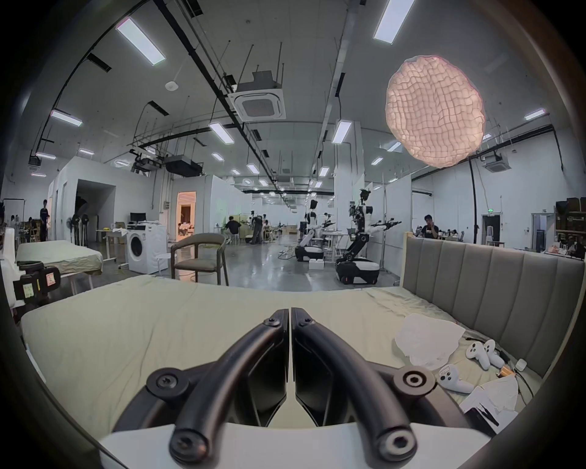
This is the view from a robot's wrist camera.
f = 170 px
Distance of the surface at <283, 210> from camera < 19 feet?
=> No
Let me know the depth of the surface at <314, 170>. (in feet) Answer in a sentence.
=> The camera is separated from the surface at <314, 170> by 26.7 feet.
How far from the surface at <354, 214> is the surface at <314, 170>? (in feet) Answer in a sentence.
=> The distance separating the surface at <314, 170> and the surface at <354, 214> is roughly 20.0 feet.
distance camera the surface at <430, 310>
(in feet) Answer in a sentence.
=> The camera's distance to the surface at <430, 310> comes out to 2.1 feet.
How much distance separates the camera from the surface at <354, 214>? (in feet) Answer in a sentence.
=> From the viewpoint of this photo, the surface at <354, 214> is 9.0 feet away.
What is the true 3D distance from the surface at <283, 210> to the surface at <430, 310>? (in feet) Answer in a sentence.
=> A straight line from the surface at <283, 210> to the surface at <430, 310> would be 25.0 feet long.
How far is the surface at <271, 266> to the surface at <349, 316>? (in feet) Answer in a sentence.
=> As the crow flies, the surface at <271, 266> to the surface at <349, 316> is 10.4 feet.
